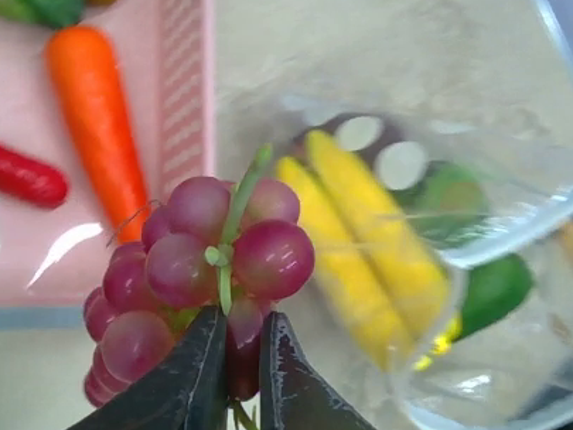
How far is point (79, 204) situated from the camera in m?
0.402

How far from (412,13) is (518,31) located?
143mm

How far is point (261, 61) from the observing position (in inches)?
19.19

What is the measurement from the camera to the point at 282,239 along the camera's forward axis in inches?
5.41

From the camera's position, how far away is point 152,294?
0.493 ft

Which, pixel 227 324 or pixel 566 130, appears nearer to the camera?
pixel 227 324

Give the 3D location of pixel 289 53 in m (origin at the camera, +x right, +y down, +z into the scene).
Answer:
(0.002, -0.133, 0.501)

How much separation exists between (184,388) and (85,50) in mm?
330

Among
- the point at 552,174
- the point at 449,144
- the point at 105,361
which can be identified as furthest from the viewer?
the point at 449,144

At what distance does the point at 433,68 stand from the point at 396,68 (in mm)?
45

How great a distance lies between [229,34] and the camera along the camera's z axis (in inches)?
18.79

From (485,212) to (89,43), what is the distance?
0.843ft

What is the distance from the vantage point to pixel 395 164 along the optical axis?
0.376 meters

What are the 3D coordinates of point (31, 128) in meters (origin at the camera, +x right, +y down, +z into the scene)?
(-0.165, -0.056, 0.393)

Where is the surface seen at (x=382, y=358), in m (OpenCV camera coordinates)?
(0.058, 0.087, 0.370)

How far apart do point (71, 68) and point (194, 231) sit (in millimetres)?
268

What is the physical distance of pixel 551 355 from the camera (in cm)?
59.2

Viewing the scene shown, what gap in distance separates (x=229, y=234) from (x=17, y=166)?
26.0 centimetres

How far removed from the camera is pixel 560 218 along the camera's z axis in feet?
0.902

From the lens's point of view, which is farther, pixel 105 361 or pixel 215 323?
pixel 105 361

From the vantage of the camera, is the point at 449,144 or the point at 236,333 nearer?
the point at 236,333

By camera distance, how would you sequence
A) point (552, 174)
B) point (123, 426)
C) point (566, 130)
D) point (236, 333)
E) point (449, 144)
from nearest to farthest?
point (123, 426)
point (236, 333)
point (552, 174)
point (449, 144)
point (566, 130)

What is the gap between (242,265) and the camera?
0.137 meters
